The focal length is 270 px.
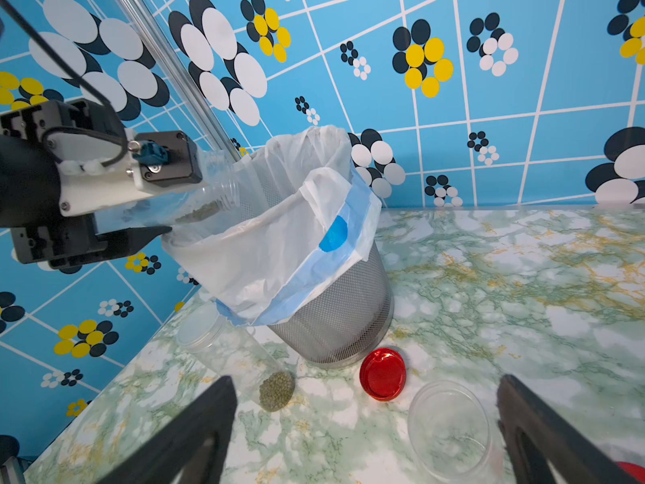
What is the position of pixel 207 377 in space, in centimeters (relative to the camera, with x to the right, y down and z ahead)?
(-20.0, 22.5, 52.0)

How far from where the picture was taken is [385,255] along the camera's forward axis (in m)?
0.545

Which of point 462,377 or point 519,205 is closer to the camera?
point 462,377

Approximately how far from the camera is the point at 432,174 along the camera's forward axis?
22.56 inches

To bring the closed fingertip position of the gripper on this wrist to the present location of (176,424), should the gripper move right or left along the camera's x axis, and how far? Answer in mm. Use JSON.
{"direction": "left", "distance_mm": 54}

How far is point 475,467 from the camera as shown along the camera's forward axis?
26.2 centimetres

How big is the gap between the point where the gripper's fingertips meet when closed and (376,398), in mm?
293

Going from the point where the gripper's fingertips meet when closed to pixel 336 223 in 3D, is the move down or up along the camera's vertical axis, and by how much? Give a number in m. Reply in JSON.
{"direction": "up", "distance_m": 0.064}

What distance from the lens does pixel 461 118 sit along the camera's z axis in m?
0.468

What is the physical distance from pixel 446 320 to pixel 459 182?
0.990 ft

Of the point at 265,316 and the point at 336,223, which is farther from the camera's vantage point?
the point at 265,316

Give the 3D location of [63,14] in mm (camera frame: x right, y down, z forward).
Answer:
(-517, -427, 616)

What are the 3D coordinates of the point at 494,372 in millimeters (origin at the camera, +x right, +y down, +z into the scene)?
(214, 152, 312)

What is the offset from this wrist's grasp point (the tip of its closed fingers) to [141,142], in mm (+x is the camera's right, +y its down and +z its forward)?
(-134, -112, 104)

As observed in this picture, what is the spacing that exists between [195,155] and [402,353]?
1.125ft

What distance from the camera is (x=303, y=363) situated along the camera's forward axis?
0.448m

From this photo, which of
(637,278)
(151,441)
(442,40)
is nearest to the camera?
(151,441)

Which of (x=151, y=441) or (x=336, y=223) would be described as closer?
(x=151, y=441)

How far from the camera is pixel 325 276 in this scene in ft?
0.791

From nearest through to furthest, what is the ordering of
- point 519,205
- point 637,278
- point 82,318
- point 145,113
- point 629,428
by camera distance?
point 629,428 → point 637,278 → point 519,205 → point 82,318 → point 145,113

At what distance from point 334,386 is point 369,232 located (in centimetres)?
25.2

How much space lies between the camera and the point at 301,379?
427 millimetres

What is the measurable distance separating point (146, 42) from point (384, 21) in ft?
1.991

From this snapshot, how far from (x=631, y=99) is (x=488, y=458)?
0.484 meters

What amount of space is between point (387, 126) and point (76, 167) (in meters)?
0.505

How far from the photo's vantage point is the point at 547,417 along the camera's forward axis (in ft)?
0.209

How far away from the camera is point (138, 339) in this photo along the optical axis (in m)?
0.745
